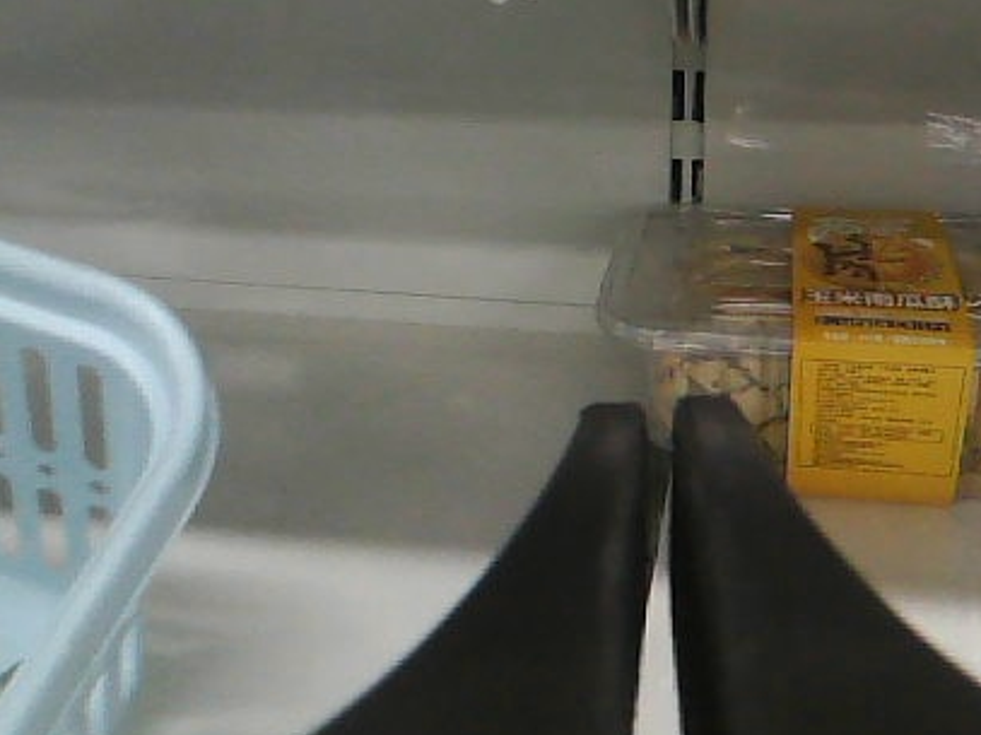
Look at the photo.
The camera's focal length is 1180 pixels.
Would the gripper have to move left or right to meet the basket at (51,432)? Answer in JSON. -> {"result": "left"}
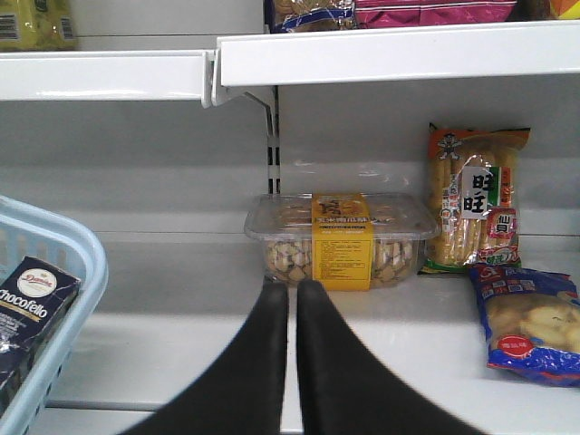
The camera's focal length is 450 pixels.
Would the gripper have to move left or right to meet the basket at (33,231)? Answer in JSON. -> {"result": "left"}
